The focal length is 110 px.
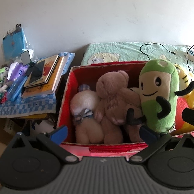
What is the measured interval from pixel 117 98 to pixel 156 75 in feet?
0.261

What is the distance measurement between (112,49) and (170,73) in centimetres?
45.9

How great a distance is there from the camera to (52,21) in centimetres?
50.4

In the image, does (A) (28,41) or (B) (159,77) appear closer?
(B) (159,77)

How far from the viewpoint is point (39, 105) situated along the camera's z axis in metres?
0.399

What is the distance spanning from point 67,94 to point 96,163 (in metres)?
0.192

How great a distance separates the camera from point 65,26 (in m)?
0.540

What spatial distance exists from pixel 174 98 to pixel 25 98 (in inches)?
20.95

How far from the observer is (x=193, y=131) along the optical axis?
133mm

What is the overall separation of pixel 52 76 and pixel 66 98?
11.68 inches

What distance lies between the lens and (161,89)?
14.7cm

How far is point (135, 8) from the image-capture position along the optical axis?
421mm

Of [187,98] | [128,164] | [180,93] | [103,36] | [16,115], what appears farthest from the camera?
[103,36]

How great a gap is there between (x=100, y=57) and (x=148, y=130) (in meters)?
0.467

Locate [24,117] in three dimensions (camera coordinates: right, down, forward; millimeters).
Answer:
(-305, 83, 389)

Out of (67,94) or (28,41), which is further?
(28,41)

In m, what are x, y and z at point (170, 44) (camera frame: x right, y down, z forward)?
(0.464, -0.345, 0.541)

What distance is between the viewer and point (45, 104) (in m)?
0.395

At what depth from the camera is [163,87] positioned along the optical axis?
0.144 meters

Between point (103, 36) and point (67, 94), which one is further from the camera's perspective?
point (103, 36)

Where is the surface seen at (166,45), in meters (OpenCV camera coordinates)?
(0.416, -0.318, 0.530)

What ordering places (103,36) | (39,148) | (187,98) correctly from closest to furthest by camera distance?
(39,148)
(187,98)
(103,36)

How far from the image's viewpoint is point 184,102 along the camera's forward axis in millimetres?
175
